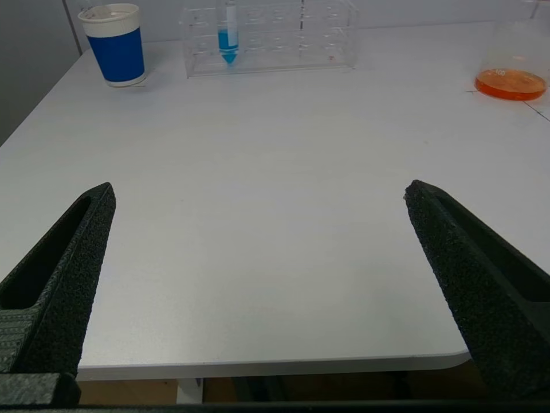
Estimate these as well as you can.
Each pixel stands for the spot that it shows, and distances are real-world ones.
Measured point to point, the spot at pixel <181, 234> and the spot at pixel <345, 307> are 13.4 cm apart.
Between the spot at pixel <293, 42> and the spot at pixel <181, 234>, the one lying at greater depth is the spot at pixel <293, 42>.
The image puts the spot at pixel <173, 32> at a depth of 65.5 cm.
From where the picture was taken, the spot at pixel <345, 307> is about 24.0 cm away.
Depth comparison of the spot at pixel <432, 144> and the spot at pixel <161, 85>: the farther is the spot at pixel <161, 85>.
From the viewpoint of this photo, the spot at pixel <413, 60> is 54.1 cm away.
